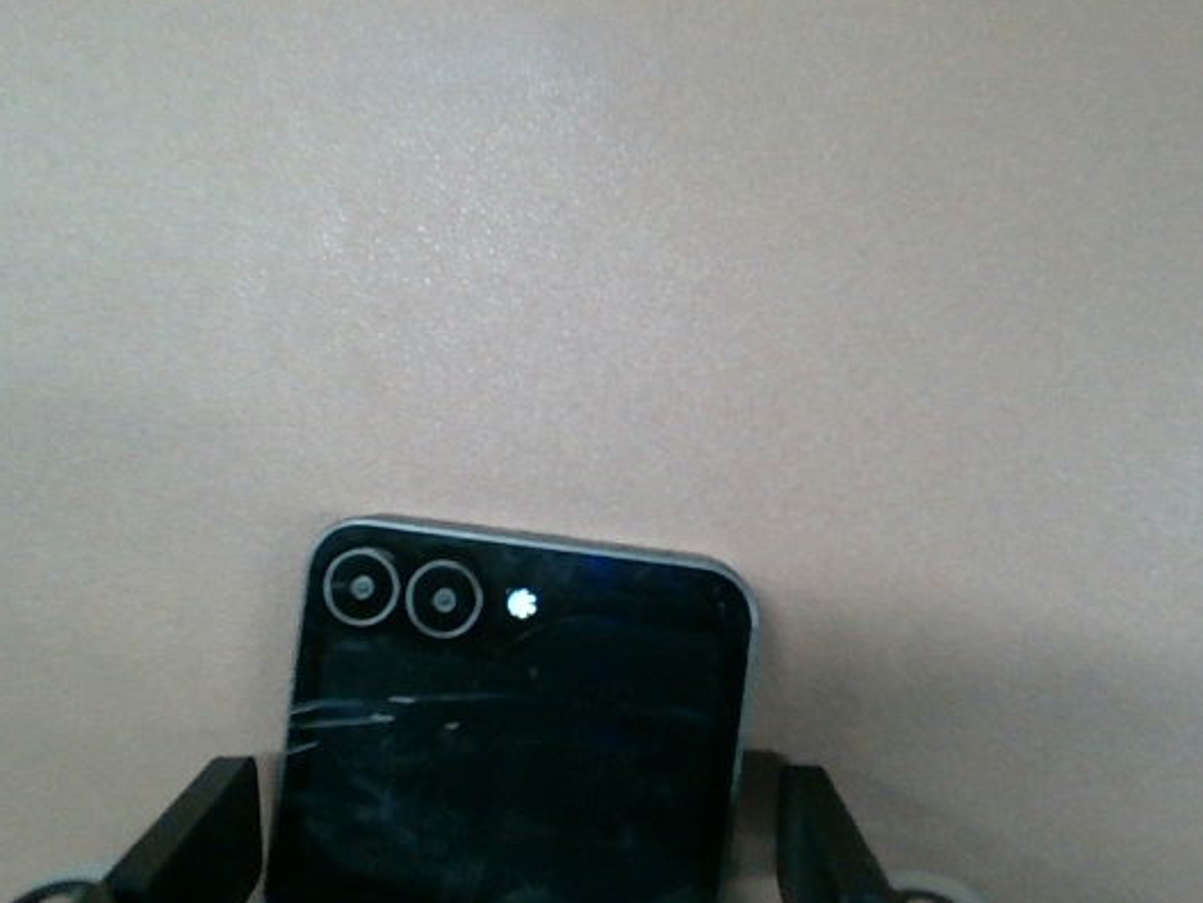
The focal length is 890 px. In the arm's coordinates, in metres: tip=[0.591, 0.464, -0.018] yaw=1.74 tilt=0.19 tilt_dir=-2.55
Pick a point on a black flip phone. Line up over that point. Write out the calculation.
Black flip phone: pixel (504, 801)
Spot straight below the gripper: (526, 785)
Error right in the image ≈ 0.000 m
Error up in the image ≈ 0.005 m
Image right, in the arm's axes = (cos(yaw), sin(yaw)) = (cos(1.74), sin(1.74)) = (-0.168, 0.986)
Image up, in the arm's axes = (-sin(yaw), cos(yaw)) = (-0.986, -0.168)
Move = error right · image right + error up · image up = 0.000 · (-0.168, 0.986) + 0.005 · (-0.986, -0.168) = (-0.005, -0.001) m
Target = tip + move = (0.591, 0.464) + (-0.005, -0.001) = (0.586, 0.463) m
Length of the move = √((-0.005)² + (-0.001)²) = 0.005 m
Already lined up (within 0.02 m)? 0.005 < 0.02, so yes
